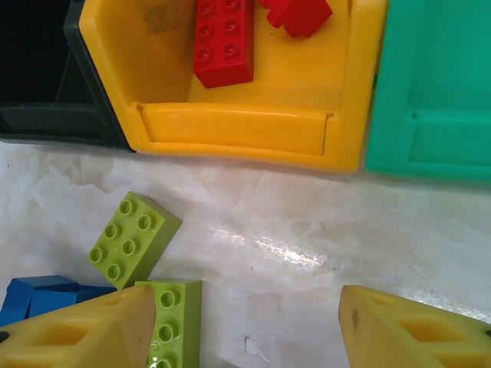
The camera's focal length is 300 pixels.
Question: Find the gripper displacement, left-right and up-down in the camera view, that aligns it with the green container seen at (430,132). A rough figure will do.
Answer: Right by 68 mm, then up by 43 mm.

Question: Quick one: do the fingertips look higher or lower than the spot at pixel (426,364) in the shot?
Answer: Higher.

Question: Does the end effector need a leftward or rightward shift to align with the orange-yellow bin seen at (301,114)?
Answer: Right.

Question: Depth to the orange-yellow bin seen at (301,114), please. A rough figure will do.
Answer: 127 mm.

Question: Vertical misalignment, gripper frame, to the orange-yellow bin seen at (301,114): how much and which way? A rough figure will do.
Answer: Up by 45 mm.

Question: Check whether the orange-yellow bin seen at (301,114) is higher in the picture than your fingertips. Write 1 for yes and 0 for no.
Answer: 1.

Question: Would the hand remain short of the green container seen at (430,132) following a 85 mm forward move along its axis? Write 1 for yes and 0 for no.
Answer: 0

